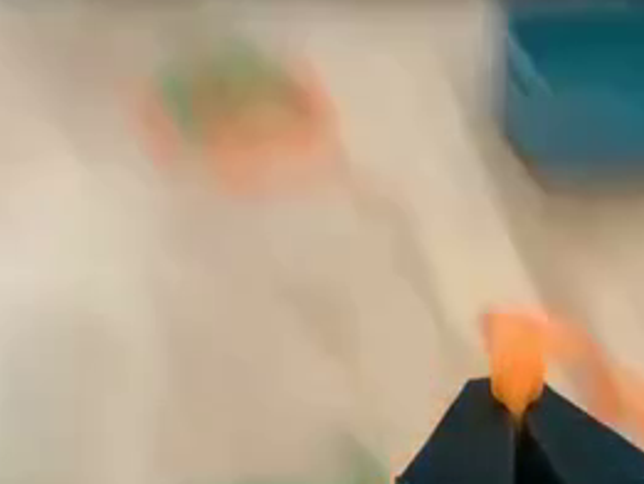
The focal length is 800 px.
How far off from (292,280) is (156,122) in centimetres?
12.6

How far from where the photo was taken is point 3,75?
0.45m

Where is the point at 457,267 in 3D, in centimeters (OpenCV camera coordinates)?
(6.5, 1.2, 37.2)

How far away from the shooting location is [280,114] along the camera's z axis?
1.444ft

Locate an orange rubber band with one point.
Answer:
(514, 361)

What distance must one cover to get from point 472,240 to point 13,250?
0.20m

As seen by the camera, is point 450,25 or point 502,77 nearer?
point 502,77

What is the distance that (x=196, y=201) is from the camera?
1.285 ft

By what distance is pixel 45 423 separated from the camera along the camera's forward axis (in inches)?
12.06

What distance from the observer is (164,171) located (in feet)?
1.33

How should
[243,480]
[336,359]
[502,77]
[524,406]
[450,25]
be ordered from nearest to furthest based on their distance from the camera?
[524,406] → [243,480] → [336,359] → [502,77] → [450,25]

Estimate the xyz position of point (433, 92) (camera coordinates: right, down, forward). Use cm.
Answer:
(6.6, -8.6, 46.6)

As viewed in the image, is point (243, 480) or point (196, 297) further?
point (196, 297)

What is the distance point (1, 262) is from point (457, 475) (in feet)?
1.05

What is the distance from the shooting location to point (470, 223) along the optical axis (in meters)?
0.39

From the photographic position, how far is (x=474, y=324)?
34.9 centimetres

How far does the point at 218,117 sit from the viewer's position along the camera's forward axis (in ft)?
1.43

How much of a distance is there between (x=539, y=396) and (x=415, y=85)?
390 mm
